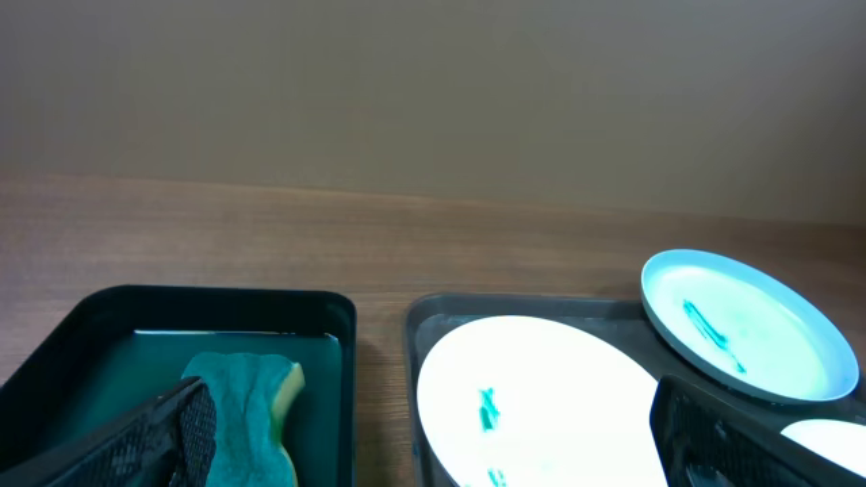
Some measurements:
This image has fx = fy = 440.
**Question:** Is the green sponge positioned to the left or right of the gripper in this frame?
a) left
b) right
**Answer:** a)

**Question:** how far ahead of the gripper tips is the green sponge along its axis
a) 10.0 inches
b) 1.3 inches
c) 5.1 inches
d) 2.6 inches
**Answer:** c)

